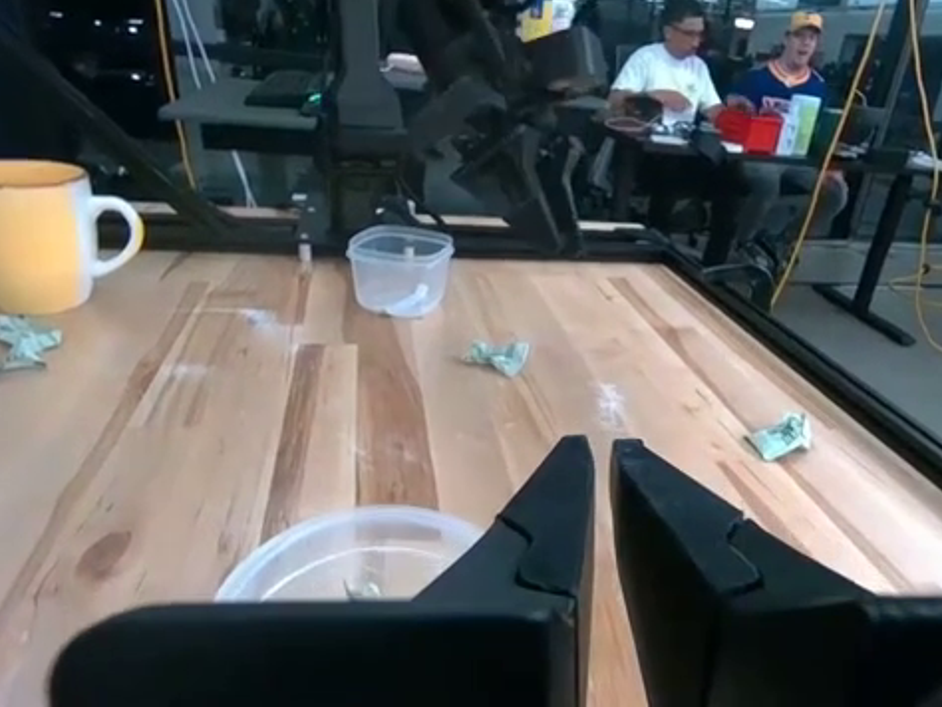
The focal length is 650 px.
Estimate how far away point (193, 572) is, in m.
0.290
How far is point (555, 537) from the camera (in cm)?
7.0
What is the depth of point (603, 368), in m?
0.524
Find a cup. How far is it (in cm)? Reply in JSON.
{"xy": [26, 209], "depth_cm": 44.8}
